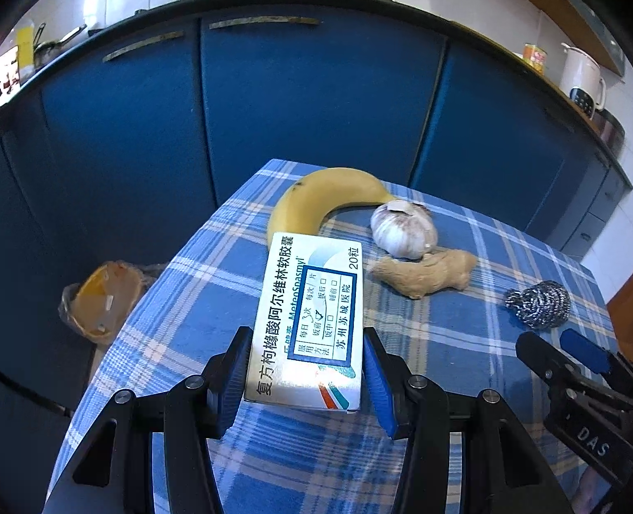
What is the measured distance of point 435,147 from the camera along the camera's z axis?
408mm

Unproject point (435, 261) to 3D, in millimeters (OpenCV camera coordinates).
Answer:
(86, 3, 171)

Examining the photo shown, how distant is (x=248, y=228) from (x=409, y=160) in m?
0.36

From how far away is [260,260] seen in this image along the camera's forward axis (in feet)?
0.60

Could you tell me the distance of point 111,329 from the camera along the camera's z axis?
1.323 ft

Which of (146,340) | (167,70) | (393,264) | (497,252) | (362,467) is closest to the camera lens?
(362,467)

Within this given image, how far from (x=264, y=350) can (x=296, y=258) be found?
4.8cm

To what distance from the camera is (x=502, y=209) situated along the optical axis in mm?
524

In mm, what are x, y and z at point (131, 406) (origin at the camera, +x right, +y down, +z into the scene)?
(-57, 46, 53)

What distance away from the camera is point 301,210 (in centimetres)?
18.0

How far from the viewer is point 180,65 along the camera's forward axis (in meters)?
0.26

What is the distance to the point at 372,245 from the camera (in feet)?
0.67

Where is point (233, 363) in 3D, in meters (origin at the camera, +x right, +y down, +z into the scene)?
(-0.030, 0.039, 0.084)

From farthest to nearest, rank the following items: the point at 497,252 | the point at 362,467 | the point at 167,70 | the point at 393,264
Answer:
the point at 167,70, the point at 497,252, the point at 393,264, the point at 362,467

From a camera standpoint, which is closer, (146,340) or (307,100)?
(146,340)

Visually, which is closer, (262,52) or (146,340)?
(146,340)

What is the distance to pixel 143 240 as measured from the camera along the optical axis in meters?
0.50

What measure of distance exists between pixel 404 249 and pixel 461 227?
10.6cm

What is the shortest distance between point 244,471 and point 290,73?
43.5cm

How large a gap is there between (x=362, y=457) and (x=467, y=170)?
53.4cm

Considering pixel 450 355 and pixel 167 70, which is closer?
pixel 450 355

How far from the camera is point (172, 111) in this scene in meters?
0.31

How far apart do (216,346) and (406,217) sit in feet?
0.52
